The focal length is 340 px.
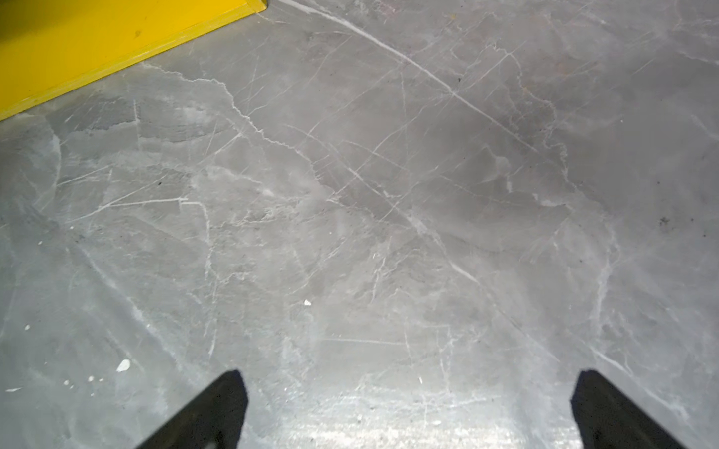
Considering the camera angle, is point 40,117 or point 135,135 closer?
point 135,135

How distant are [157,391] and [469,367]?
0.840ft

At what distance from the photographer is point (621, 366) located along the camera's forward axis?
193 millimetres

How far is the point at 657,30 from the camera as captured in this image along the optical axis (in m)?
0.195

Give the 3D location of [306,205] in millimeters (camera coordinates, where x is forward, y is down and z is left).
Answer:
(279, -16, 40)

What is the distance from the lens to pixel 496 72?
0.231 metres

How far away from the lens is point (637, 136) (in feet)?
0.644

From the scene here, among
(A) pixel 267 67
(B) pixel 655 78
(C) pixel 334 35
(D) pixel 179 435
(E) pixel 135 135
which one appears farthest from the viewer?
(E) pixel 135 135

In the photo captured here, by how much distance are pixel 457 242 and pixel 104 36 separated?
1.284 ft

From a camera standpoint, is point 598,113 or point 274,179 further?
point 274,179

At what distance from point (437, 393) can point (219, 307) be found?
0.606 feet

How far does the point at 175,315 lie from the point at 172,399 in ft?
0.201

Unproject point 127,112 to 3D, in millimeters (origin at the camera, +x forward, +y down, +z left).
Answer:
(356, -105, 223)

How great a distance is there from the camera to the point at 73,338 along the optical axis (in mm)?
351

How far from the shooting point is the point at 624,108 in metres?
0.200

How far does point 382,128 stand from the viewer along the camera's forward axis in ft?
0.854

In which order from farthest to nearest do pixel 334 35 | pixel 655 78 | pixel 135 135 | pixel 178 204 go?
pixel 135 135 → pixel 178 204 → pixel 334 35 → pixel 655 78

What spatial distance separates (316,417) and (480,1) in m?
0.321

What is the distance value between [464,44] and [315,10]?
0.451 ft

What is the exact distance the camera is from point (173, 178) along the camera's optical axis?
0.329 metres

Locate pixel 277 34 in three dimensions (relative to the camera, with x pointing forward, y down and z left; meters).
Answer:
(0.303, -0.162, 0.072)

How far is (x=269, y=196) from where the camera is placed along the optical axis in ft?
0.957

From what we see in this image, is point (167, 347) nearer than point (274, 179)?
No
